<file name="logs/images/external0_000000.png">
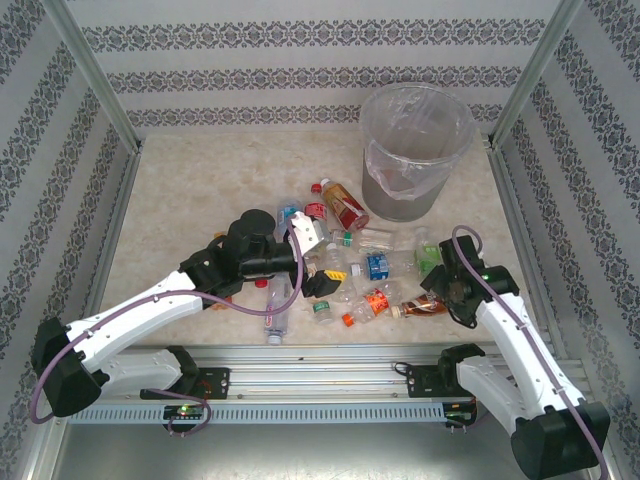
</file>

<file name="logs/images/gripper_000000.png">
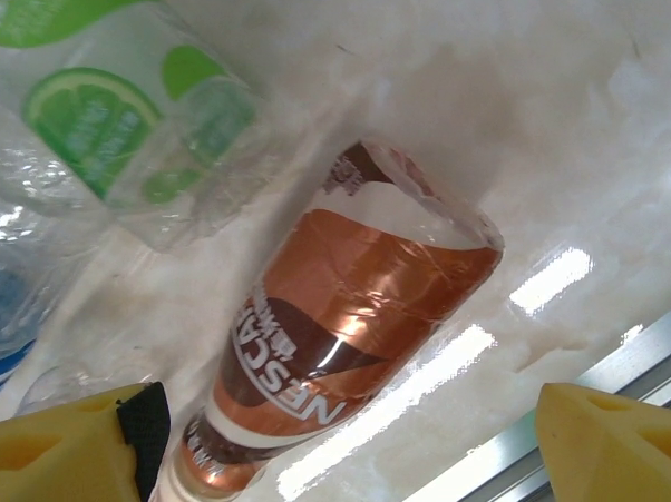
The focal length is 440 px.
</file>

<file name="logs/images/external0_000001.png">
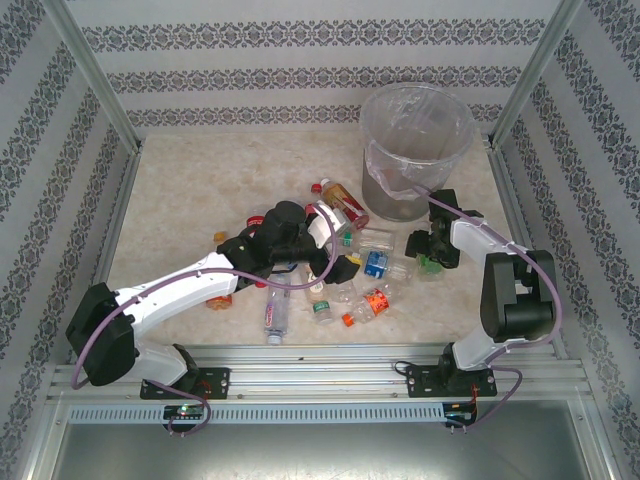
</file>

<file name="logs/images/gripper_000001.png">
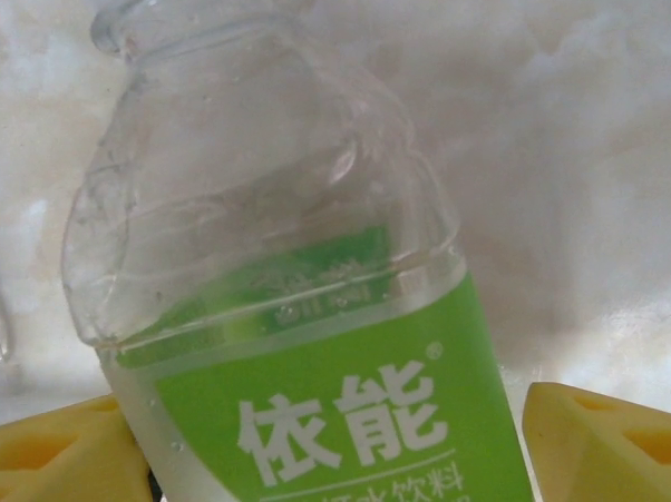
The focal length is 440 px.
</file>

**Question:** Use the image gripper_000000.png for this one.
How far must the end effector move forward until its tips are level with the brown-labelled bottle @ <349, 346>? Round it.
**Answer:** 1 inch

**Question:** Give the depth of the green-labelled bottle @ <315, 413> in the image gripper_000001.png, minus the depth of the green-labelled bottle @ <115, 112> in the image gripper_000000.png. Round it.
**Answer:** -3 inches

